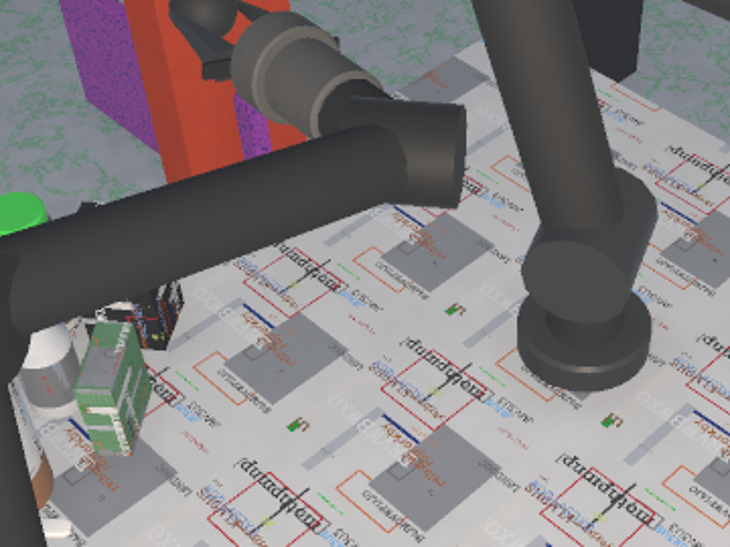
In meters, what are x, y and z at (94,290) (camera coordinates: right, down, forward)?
(-0.151, 0.010, 0.759)

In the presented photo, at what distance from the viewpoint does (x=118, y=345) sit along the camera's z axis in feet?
3.78

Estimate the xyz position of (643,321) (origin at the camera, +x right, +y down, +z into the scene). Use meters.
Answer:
(0.259, 0.044, 1.204)

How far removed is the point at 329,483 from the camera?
3.747 ft

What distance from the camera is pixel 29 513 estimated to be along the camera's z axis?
31.33 inches

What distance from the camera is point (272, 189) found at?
833mm

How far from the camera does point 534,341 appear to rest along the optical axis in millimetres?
1196

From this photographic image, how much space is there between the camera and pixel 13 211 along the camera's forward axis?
47.26 inches

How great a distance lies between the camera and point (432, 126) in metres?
0.90

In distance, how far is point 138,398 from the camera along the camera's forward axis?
1.19m
